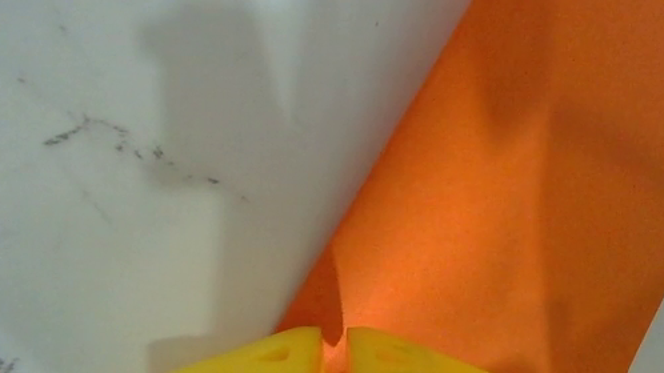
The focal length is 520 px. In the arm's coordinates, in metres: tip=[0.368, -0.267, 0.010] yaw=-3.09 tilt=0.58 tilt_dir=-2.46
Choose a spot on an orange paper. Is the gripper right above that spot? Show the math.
Orange paper: at (523, 221)
Where the gripper would land: (332, 354)
Offset right in the picture ≈ 0.041 m
Offset up in the picture ≈ 0.021 m
Picture right, in the arm's axes = (cos(yaw), sin(yaw)) = (cos(-3.09), sin(-3.09)) = (-0.999, -0.052)
Picture up, in the arm's axes = (-sin(yaw), cos(yaw)) = (0.052, -0.999)
Move = offset right · picture right + offset up · picture up = 0.041 · (-0.999, -0.052) + 0.021 · (0.052, -0.999) = (-0.040, -0.023) m
Target = tip + move = (0.368, -0.267) + (-0.040, -0.023) = (0.328, -0.290) m
Length of the move = √((-0.040)² + (-0.023)²) = 0.046 m
Lined up (within 0.02 m)? 0.046 ≥ 0.02, so no
